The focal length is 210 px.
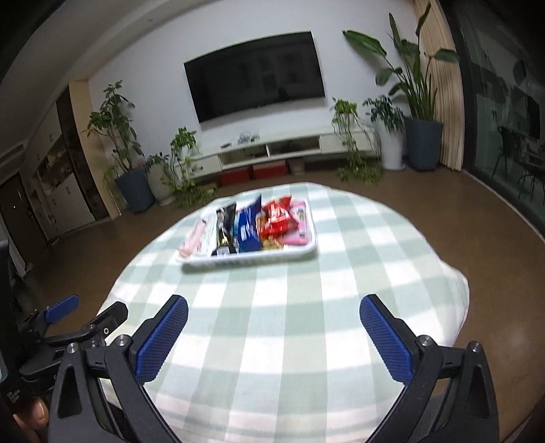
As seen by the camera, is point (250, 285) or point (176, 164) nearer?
point (250, 285)

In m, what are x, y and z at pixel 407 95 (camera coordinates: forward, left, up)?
(1.347, -1.283, 1.346)

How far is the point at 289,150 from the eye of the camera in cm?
196.4

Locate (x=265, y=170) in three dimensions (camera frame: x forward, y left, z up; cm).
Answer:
(202.3, 7.5, 65.9)

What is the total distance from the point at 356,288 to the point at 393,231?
0.170 meters

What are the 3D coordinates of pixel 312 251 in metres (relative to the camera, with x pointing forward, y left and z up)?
(0.372, -0.070, -0.027)

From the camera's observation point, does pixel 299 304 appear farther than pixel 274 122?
No

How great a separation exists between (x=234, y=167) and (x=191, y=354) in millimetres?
1969

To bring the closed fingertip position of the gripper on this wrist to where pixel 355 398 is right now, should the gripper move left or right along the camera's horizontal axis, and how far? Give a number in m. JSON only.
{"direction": "right", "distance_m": 0.087}

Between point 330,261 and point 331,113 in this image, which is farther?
point 331,113

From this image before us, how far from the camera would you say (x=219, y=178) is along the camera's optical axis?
210.8 cm

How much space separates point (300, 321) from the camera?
0.263 m

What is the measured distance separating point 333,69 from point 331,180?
1.168 meters

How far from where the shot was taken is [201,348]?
248 millimetres

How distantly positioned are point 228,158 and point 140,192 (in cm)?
110.6

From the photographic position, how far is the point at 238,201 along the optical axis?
0.624m

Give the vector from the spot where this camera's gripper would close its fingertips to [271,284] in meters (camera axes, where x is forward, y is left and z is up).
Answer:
(0.200, 0.004, -0.040)

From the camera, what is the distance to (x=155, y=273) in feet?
1.323

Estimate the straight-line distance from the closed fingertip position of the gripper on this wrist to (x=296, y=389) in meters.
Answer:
0.147

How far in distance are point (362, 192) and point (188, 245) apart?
1440mm

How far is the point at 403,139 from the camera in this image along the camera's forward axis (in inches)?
63.32

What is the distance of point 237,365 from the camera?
22.3cm

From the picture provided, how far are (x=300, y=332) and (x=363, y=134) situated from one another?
185.8 centimetres

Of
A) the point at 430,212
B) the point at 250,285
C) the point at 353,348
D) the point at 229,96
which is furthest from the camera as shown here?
the point at 229,96

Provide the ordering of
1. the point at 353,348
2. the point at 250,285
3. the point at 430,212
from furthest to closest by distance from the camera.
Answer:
the point at 430,212
the point at 250,285
the point at 353,348

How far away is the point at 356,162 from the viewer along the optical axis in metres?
1.720

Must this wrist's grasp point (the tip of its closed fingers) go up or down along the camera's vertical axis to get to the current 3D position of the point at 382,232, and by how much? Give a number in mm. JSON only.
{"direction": "up", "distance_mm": 43}
